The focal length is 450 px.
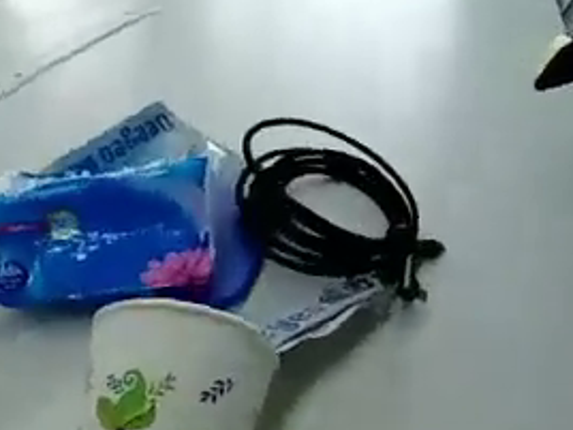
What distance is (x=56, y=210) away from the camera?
8.55 inches

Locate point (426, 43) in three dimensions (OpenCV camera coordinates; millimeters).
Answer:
(176, -202, 496)

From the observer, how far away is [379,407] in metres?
0.186

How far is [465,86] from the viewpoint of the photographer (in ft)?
1.372

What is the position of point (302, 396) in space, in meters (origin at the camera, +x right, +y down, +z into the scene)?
(0.010, 0.078, 0.187)

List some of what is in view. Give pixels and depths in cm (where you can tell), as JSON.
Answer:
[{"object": "coiled black cable", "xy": [323, 202]}, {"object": "blue tissue packet", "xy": [99, 212], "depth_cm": 22.2}, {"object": "white paper cup", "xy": [174, 426], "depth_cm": 12.1}, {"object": "thin white strip", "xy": [56, 50], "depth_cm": 47.9}]

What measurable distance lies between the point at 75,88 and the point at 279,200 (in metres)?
0.271

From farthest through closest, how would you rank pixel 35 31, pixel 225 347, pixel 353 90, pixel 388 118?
pixel 35 31, pixel 353 90, pixel 388 118, pixel 225 347

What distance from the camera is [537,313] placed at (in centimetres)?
22.8

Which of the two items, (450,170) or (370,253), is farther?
(450,170)

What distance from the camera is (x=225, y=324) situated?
14.4 cm

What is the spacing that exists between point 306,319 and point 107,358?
0.088m

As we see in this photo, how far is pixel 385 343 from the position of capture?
0.688ft

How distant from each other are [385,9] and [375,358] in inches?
20.90

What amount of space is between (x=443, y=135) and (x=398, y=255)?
0.162m

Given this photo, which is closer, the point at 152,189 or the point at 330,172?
the point at 152,189

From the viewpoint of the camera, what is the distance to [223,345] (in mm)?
140

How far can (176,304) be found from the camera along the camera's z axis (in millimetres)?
143
